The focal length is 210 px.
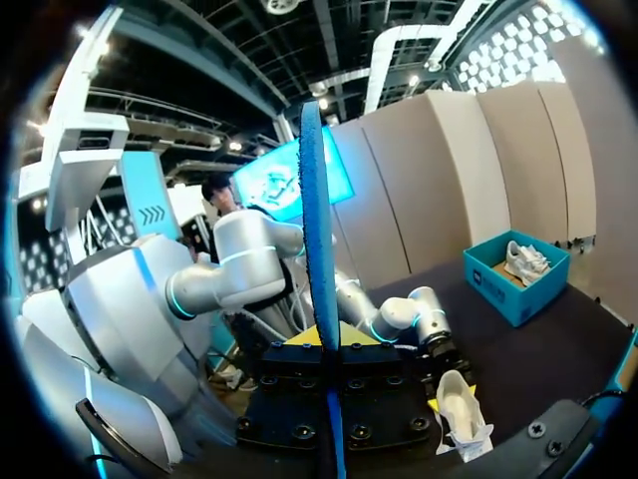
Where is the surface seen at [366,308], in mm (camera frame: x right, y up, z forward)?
(100, -189, 605)

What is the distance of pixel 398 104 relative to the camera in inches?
58.31

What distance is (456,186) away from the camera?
4.931 ft

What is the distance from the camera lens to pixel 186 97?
8.411ft

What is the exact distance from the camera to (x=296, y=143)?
1606 millimetres

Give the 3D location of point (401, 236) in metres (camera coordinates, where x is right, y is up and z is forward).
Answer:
(0.685, 0.097, 2.027)

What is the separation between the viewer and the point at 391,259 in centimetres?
214.0

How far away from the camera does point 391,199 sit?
1930 millimetres

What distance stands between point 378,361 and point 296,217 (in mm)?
1826

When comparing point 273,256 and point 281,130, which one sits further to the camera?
point 281,130

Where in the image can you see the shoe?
(461, 413)

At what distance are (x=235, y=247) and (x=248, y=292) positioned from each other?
0.291 ft

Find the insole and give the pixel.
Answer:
(314, 240)

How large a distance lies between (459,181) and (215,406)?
206.4 centimetres

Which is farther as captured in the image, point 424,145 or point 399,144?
point 399,144

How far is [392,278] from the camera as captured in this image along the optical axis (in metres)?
2.214

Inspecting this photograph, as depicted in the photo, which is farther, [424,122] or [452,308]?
[424,122]

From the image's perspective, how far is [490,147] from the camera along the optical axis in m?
1.501

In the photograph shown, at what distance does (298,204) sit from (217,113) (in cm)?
401.3
